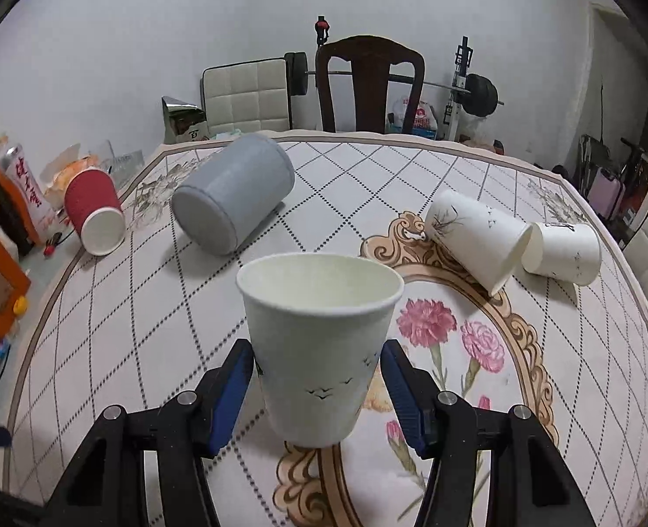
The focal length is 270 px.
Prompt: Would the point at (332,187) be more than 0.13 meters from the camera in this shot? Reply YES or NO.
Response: YES.

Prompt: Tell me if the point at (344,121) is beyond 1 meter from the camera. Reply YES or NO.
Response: YES.

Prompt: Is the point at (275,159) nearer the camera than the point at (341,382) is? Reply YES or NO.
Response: NO.

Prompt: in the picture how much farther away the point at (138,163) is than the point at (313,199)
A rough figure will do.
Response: 0.10 meters.

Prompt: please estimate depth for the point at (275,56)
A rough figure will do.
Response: 1.58 meters.

